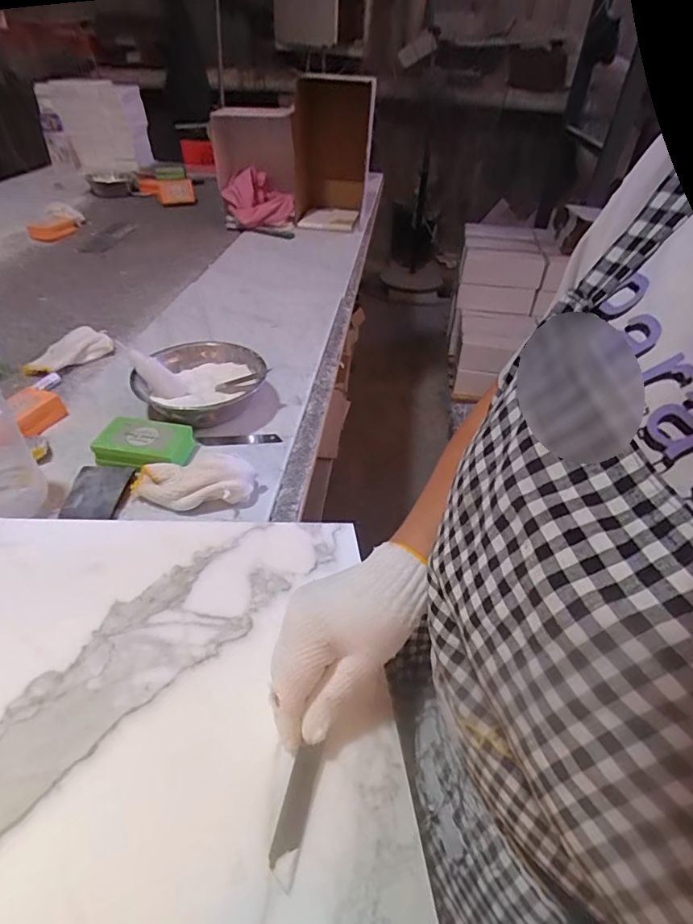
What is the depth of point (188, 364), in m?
0.613
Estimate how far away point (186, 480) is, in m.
0.483
